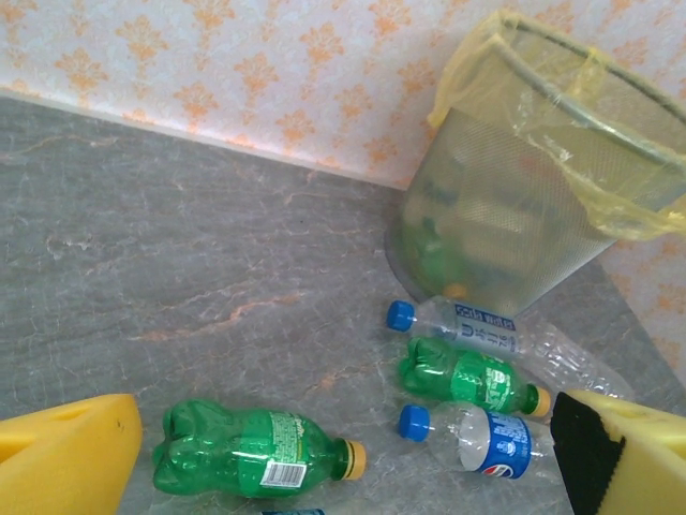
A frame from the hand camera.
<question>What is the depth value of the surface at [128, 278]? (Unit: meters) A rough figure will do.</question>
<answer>About 0.41 meters.</answer>
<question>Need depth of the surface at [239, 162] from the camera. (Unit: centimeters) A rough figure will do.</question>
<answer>59 centimeters or so.</answer>
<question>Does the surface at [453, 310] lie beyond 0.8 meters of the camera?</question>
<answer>No.</answer>
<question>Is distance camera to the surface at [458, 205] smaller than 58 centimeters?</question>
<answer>Yes.</answer>
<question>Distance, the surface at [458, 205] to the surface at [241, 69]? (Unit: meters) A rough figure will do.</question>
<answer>It's about 0.34 meters.</answer>
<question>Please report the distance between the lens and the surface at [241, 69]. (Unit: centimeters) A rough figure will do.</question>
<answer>Its depth is about 56 centimeters.</answer>
